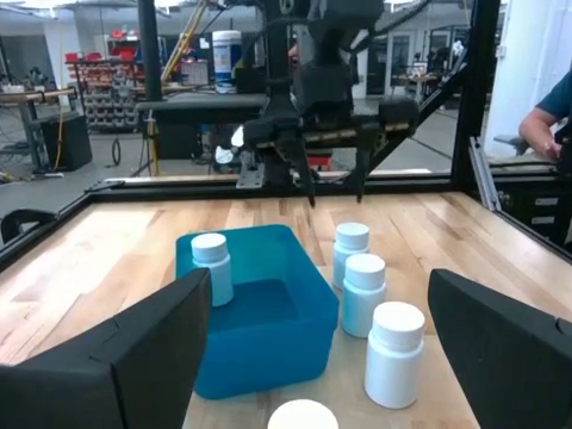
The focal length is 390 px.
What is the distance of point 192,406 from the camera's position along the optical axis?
30.1cm

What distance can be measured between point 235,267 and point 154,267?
13.4cm

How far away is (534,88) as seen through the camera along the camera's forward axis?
331.4cm

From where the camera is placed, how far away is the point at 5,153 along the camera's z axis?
3697 millimetres

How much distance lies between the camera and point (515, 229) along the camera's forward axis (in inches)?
24.03

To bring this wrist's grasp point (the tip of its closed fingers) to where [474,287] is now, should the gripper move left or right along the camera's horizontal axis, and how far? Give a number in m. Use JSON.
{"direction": "right", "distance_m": 0.034}

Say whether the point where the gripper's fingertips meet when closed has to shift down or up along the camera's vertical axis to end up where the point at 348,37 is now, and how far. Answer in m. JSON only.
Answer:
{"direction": "up", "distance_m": 0.184}

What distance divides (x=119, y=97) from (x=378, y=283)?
4755mm

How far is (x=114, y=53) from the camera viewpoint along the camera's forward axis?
14.134 feet

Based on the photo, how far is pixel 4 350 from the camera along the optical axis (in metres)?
0.369

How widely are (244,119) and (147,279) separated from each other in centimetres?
69.5

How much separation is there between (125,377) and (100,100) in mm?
5029

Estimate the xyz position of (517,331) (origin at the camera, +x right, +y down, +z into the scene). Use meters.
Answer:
(0.043, 0.022, 0.071)

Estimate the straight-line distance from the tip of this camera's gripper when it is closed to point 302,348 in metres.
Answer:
0.203

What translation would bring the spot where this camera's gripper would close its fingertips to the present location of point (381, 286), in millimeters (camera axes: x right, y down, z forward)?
(79, 47, 248)

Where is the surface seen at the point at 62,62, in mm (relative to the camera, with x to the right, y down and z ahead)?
(-2581, -1754, 4439)

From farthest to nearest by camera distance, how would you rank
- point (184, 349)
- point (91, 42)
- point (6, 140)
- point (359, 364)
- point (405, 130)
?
point (91, 42) > point (6, 140) > point (405, 130) > point (359, 364) > point (184, 349)

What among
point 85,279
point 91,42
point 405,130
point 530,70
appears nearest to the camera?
point 405,130

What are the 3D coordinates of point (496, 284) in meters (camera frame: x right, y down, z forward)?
(0.254, 0.084, 0.461)

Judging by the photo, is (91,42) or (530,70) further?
(91,42)

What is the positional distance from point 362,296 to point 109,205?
583mm

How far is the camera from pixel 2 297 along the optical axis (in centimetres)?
45.6

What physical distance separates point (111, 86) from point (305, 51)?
465.7 cm

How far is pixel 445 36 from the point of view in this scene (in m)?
4.072

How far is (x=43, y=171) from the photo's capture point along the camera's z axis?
3.665 metres

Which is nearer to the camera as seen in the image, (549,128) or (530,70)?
(549,128)

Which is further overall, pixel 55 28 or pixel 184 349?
pixel 55 28
